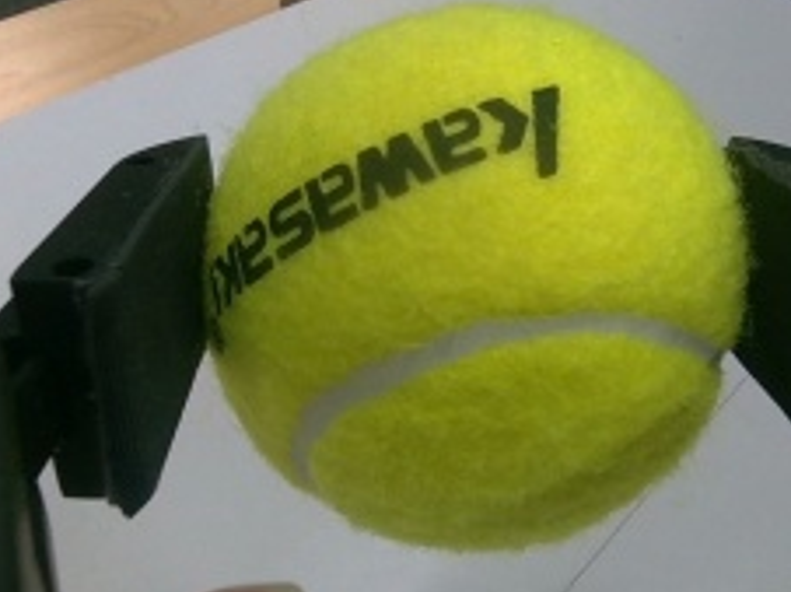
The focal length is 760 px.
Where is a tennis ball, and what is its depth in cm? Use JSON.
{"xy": [474, 260], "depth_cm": 7.7}
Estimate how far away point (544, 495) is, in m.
0.09
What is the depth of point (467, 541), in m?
0.09
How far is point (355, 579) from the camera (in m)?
0.23
